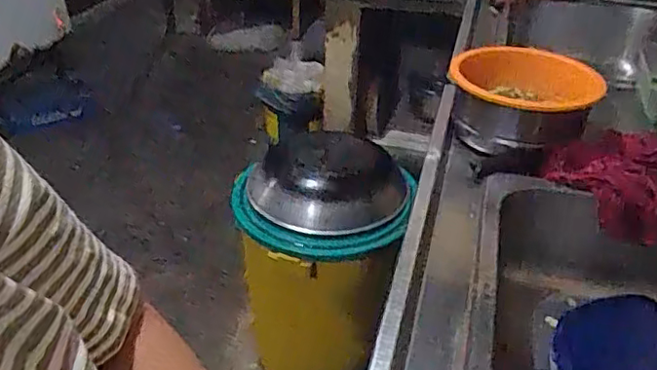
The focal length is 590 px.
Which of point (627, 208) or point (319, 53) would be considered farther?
point (319, 53)

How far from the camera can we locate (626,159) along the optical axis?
3.131ft

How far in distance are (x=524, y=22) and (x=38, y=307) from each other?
75.34 inches

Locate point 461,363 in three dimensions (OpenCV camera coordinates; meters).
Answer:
(0.149, 0.200, 0.654)

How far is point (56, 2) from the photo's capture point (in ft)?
8.479

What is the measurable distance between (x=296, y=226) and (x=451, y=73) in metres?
0.454

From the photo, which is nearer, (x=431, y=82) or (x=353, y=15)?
(x=353, y=15)

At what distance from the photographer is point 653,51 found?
4.110 feet

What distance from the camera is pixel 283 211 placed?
124.5 cm

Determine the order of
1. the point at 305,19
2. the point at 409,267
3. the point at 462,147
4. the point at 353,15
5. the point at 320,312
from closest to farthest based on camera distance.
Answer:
the point at 409,267 < the point at 462,147 < the point at 320,312 < the point at 353,15 < the point at 305,19

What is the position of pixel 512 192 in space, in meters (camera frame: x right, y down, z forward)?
(0.309, 0.012, 0.986)

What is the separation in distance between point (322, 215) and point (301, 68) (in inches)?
41.07

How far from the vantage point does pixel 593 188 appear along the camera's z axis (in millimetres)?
916

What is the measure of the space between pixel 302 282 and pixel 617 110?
29.34 inches

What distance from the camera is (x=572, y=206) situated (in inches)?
36.84

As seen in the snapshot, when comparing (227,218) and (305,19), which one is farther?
(305,19)

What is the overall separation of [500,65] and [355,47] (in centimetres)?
99.5

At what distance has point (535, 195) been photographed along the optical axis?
3.159ft

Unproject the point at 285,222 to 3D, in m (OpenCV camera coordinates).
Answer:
(-0.091, 0.079, 1.233)

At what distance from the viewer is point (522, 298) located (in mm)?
982

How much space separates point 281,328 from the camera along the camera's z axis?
1.393m

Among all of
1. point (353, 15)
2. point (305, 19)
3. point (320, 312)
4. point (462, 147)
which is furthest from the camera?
point (305, 19)

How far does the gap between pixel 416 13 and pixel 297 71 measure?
47.8 cm
